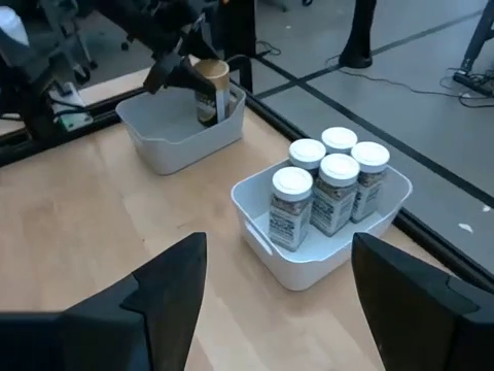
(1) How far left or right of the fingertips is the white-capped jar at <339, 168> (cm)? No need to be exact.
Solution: right by 9 centimetres
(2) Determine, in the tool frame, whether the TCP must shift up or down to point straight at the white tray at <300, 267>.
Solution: down
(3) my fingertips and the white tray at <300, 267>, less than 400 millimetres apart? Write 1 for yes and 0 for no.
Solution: 1
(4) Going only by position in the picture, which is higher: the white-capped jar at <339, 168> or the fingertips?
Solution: the white-capped jar at <339, 168>
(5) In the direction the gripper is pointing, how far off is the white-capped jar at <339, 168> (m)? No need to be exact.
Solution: about 0.28 metres
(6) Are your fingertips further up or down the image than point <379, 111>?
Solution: down
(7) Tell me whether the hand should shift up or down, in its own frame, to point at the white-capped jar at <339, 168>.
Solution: down
